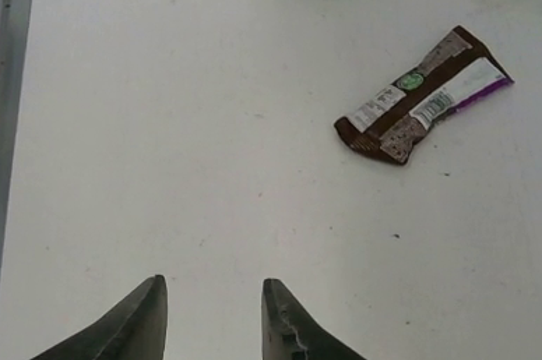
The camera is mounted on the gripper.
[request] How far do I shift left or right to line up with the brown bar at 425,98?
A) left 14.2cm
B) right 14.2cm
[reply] B
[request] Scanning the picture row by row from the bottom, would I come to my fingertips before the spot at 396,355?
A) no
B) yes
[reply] A
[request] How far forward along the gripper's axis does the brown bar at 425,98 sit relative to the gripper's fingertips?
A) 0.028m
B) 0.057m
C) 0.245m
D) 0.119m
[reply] C
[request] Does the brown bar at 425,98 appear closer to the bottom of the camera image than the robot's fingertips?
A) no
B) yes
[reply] A
